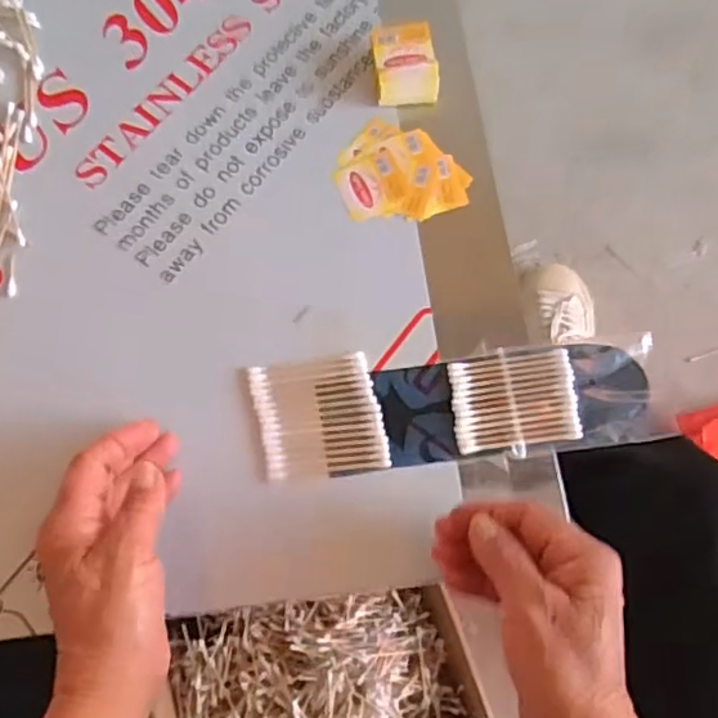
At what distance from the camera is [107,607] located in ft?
1.03

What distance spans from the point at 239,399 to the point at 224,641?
1.470 feet

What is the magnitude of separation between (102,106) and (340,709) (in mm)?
588

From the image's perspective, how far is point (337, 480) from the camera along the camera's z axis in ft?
1.45

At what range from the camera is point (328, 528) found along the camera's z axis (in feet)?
1.44

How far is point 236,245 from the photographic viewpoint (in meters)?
0.47

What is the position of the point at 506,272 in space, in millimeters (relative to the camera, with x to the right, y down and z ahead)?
(93, -55, 459)

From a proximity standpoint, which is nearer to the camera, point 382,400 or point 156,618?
point 156,618

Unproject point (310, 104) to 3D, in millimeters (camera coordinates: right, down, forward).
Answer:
(-33, -175, 500)

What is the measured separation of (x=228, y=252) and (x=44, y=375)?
5.32 inches

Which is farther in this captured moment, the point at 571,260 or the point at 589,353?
the point at 571,260

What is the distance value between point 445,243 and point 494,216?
39mm

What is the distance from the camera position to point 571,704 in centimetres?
29.5

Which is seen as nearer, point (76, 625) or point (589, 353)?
point (76, 625)

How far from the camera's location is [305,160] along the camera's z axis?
0.48m

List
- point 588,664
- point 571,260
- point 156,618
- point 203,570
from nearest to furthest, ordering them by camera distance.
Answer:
point 588,664 < point 156,618 < point 203,570 < point 571,260

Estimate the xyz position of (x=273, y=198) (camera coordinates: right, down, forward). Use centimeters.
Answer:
(-5.6, -10.5, 47.7)

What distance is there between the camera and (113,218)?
18.73 inches

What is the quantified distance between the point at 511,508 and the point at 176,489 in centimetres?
19.1

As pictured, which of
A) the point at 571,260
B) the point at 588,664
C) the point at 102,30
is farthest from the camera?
the point at 571,260

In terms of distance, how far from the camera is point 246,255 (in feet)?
1.52

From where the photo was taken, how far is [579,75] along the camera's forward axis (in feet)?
3.29

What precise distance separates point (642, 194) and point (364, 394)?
700 mm
